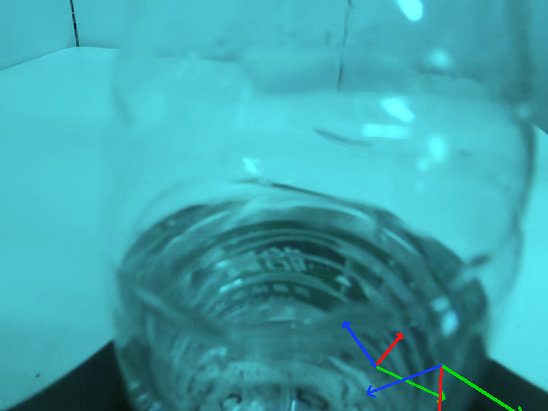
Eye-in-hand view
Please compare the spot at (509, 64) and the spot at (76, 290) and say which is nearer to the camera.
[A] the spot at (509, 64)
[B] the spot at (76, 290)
[B]
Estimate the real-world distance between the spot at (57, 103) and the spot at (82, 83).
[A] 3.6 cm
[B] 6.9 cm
[B]
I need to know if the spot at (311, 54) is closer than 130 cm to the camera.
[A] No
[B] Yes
[B]
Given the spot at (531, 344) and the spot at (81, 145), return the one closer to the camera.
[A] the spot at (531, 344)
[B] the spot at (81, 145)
[A]
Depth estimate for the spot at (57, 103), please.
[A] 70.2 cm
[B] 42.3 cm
[B]
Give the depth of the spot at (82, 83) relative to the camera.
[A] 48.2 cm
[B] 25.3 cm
[A]
